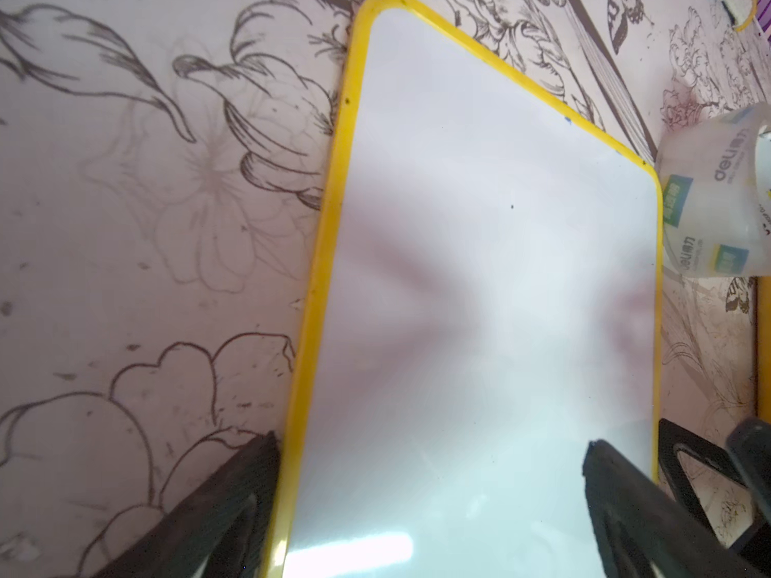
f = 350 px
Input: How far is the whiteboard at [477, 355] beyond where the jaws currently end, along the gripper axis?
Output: 1.6 in
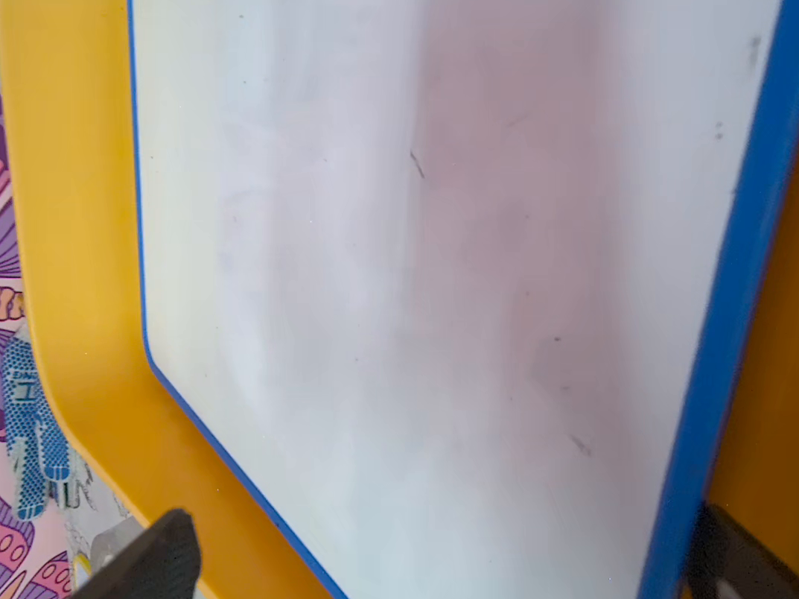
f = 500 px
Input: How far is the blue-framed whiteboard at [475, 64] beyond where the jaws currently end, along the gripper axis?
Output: 2.2 in
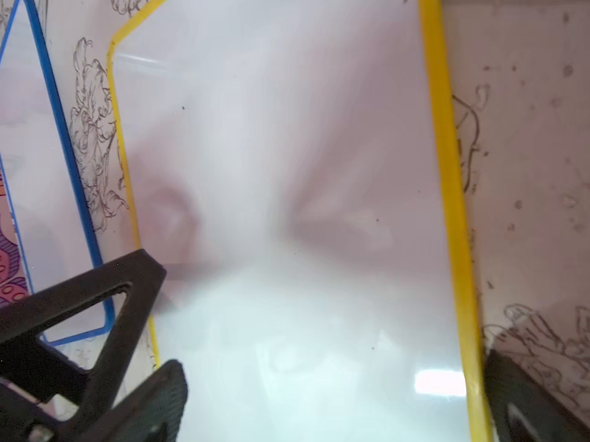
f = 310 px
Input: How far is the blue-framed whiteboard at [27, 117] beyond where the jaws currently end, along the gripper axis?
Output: 9.9 in
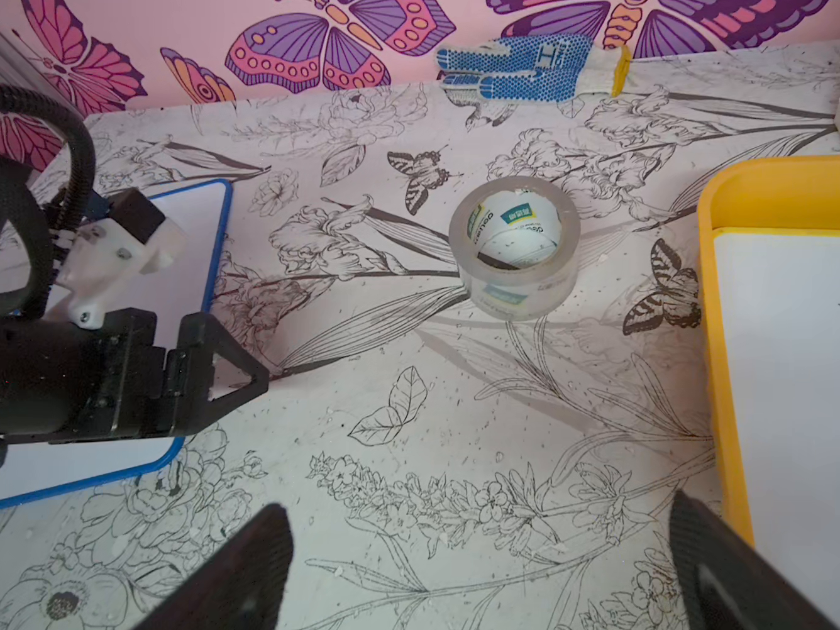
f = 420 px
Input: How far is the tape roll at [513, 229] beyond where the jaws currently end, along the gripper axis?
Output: 12.0 in
